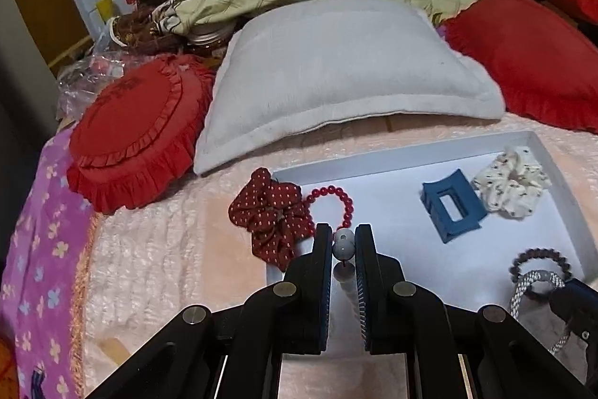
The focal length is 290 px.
Question: From the camera's view, to catch the red dotted scrunchie at <271, 220> before it topples sideways into the cream scrunchie at <511, 184>, put the support on its right or left side?
Answer: Right

Question: Poking the cream scrunchie at <511, 184> so it moves toward the image's vertical centre line: right or left side?
Answer: Right

